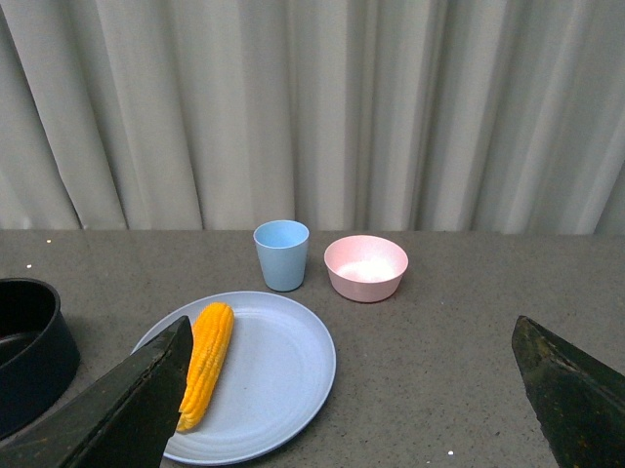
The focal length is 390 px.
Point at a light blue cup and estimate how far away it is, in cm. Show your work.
Pixel: (280, 239)
Edges: (258, 255), (306, 255)
Span in pixels = 306 − 258 = 48 px
Physical span ≈ 6.5 cm
Depth = focal length × physical span ÷ span in pixels = 390 × 6.5 ÷ 48 = 52.8 cm
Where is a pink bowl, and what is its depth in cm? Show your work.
Pixel: (367, 265)
Edges: (328, 268), (406, 268)
Span in pixels = 406 − 328 = 78 px
Physical span ≈ 11.3 cm
Depth = focal length × physical span ÷ span in pixels = 390 × 11.3 ÷ 78 = 56.5 cm
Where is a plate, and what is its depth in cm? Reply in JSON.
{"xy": [276, 377], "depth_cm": 42.3}
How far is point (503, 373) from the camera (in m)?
0.427
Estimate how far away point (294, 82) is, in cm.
60.5
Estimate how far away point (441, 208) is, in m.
0.706
